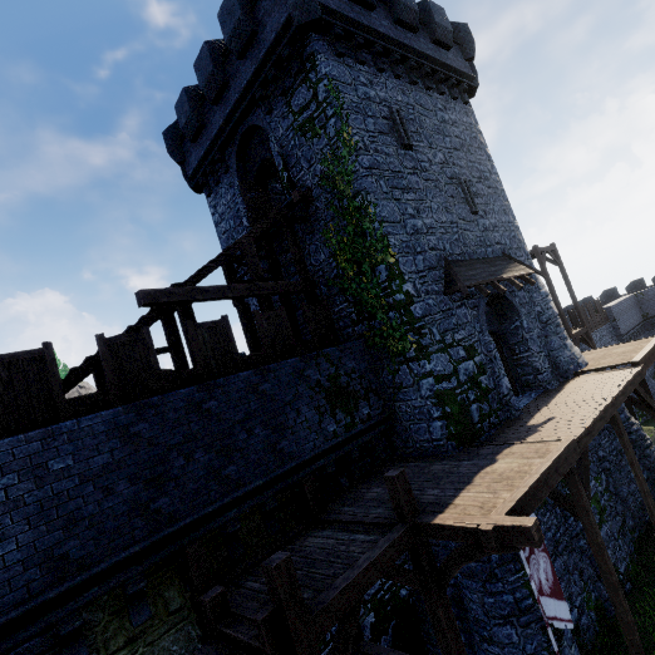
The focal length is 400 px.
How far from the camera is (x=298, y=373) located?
11.0 meters

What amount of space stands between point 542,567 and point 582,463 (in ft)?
9.90

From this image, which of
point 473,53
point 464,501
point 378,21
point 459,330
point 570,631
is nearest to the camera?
point 464,501

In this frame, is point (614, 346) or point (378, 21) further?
point (614, 346)

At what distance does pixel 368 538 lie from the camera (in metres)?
8.08

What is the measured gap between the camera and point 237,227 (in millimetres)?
18203

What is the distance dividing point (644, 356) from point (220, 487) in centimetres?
1559

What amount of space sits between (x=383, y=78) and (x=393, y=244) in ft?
23.0

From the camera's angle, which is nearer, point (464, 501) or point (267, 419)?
point (464, 501)

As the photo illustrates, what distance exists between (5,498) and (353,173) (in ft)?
36.3

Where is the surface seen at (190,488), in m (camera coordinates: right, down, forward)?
(-2.76, 3.26, 8.44)

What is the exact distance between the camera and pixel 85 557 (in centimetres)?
709

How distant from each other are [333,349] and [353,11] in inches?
459

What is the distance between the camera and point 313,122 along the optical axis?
43.6 feet

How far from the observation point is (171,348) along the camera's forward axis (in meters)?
12.1

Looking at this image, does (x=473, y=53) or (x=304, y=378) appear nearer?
(x=304, y=378)

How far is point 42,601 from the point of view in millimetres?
6558

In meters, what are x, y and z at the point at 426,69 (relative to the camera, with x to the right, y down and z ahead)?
(4.07, -10.61, 15.98)

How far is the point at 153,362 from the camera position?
9613mm

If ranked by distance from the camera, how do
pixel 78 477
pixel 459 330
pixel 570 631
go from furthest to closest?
pixel 459 330
pixel 570 631
pixel 78 477

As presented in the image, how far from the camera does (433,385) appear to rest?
11.6 m

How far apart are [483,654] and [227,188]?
18.5 m

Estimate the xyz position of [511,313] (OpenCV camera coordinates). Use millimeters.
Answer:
(7428, -594, 15733)
